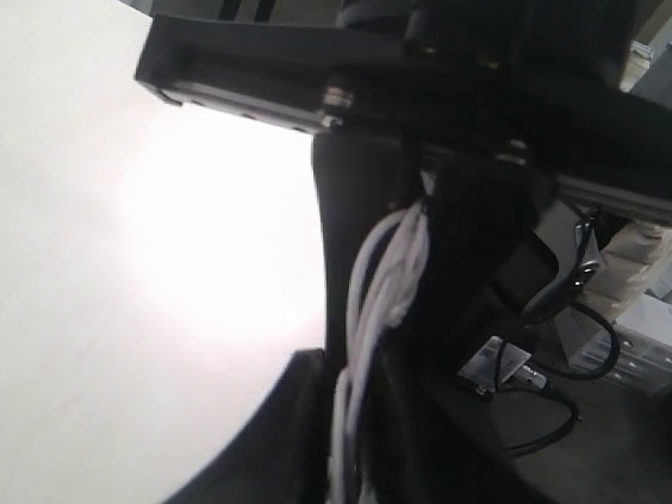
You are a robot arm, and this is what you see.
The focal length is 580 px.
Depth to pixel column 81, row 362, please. 43.5 cm
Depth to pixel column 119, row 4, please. 88.4 cm
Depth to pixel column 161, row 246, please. 55.4 cm
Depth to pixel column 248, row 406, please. 46.7 cm
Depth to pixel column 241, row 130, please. 76.9 cm
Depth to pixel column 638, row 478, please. 195.3 cm
